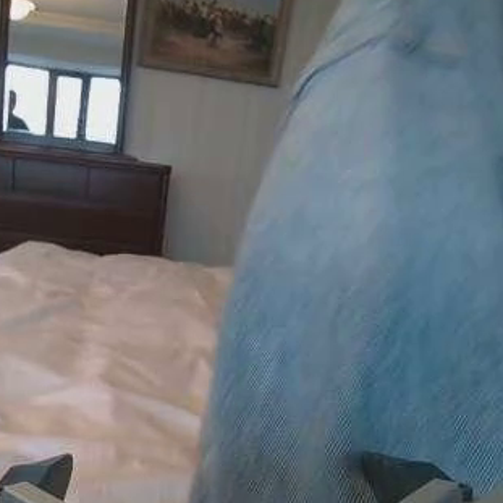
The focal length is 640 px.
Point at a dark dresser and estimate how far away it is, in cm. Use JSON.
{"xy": [0, 198], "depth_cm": 307.3}
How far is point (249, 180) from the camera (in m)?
3.708
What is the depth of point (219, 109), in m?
3.564
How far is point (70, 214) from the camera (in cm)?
313.1
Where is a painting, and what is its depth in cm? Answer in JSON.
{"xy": [217, 13], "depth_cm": 342.5}
